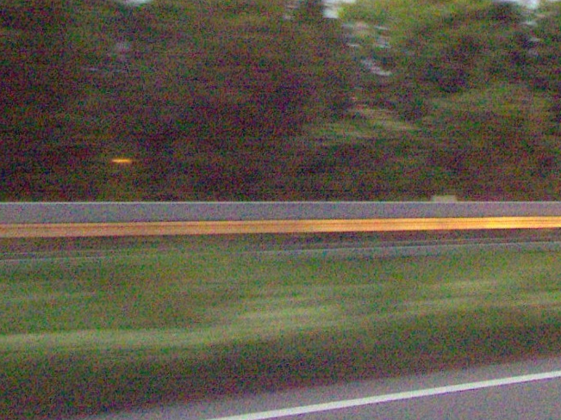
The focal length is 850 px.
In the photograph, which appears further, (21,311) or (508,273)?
(508,273)

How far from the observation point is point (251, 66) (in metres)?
21.1

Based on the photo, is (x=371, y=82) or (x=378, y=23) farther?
(x=378, y=23)

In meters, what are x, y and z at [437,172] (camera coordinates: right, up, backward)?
(5.22, 1.20, -27.79)

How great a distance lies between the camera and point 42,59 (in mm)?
20687

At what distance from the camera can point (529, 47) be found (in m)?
49.1

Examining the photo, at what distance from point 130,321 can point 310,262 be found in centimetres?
203

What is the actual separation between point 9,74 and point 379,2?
31685 mm

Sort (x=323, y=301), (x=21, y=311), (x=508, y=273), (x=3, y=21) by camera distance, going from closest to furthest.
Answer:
1. (x=21, y=311)
2. (x=323, y=301)
3. (x=508, y=273)
4. (x=3, y=21)

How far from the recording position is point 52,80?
66.1 feet

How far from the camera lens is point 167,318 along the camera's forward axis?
259 inches

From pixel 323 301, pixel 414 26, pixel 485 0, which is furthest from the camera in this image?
pixel 485 0

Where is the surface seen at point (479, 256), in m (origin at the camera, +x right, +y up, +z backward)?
(2.16, -0.49, -9.04)

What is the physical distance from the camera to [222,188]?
896 inches

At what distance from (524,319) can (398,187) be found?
19.2m

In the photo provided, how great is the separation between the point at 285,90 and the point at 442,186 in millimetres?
6799

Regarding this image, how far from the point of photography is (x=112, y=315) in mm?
6567

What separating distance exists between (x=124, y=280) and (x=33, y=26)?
13280 millimetres

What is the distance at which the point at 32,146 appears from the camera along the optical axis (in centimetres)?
2063

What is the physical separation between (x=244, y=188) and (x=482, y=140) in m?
8.79

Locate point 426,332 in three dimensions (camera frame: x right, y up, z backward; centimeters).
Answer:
(113, -90, -651)

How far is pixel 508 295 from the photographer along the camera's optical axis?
712 cm

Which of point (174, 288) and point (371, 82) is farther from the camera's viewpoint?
point (371, 82)
